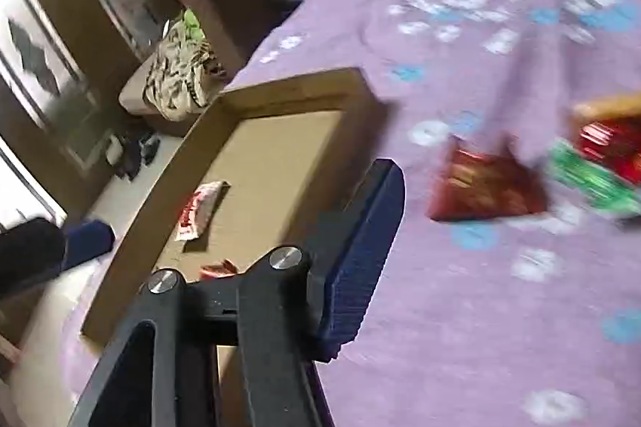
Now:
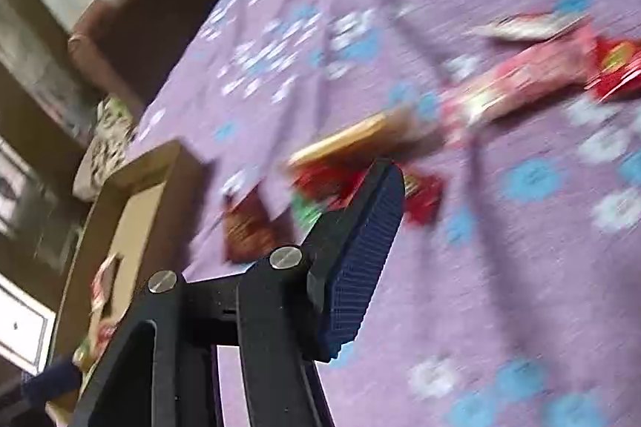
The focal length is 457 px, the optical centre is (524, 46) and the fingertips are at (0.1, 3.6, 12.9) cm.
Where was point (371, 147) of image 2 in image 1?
out of view
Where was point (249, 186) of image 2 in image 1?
[481, 134]
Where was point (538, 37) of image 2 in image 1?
out of view
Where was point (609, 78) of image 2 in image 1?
out of view
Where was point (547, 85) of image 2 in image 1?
out of view
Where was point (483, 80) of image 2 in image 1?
out of view
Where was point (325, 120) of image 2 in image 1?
[578, 81]
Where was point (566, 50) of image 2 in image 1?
out of view
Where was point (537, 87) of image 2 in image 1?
out of view
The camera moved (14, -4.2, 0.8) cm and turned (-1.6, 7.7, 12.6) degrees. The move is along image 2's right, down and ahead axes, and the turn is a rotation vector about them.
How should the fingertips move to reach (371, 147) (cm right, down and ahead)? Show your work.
Match in image 1: out of view, so can't triangulate
Depth: about 23.4 cm
Right of the camera: about -8.3 cm
Down from the camera: about 5.5 cm
Offset = (right, down, depth) - fingertips = (-8.3, 5.5, 23.4) - (0.1, 3.6, 12.9) = (-8.4, 1.9, 10.5) cm
Between the fingers? no
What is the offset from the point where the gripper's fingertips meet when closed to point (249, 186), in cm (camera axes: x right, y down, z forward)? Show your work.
Match in image 1: (481, 134)
Lens distortion: too large to triangulate
Depth: about 28.7 cm
Right of the camera: about -20.7 cm
Down from the camera: about 10.5 cm
Offset = (right, down, depth) - fingertips = (-20.7, 10.5, 28.7) - (0.1, 3.6, 12.9) = (-20.8, 6.9, 15.8) cm
Between the fingers? no
